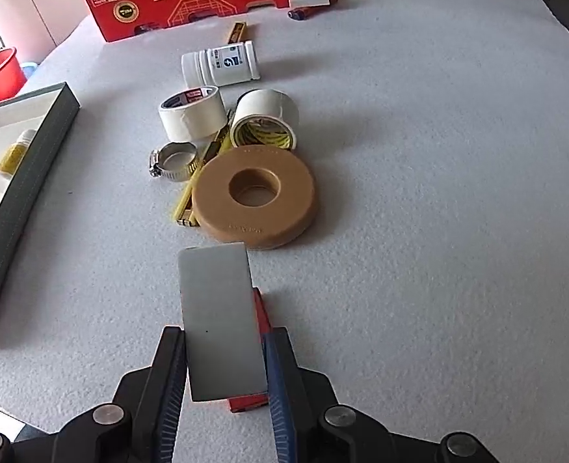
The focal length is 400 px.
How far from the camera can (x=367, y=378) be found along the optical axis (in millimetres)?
203

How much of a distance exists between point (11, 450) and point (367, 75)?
375 millimetres

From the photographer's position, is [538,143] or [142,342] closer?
[142,342]

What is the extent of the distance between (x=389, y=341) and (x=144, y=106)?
30.8 centimetres

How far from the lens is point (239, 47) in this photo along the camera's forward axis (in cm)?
33.6

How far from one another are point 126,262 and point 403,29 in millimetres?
375

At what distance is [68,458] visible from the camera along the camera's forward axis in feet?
0.185

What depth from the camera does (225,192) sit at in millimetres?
259

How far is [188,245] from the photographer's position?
0.866 feet

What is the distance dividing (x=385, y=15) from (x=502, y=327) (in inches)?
14.77

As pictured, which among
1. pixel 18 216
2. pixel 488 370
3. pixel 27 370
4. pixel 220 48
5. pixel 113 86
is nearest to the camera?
pixel 488 370

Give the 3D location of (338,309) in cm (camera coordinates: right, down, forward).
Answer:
(3.2, 4.5, 22.8)

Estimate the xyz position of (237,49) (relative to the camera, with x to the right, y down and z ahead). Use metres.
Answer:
(-0.038, -0.165, 0.336)

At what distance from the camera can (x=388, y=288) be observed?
23.2 centimetres

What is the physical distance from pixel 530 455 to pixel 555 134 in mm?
262

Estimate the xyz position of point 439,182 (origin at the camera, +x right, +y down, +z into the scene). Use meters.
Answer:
(0.113, -0.035, 0.273)

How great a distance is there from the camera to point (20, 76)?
1.311m

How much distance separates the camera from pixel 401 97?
1.083ft

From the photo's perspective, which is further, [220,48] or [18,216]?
[220,48]

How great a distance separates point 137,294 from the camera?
0.247 metres

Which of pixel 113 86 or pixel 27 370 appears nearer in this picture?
pixel 27 370

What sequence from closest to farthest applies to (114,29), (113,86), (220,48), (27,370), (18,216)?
(27,370)
(18,216)
(220,48)
(113,86)
(114,29)

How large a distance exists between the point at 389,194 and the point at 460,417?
15.3 centimetres
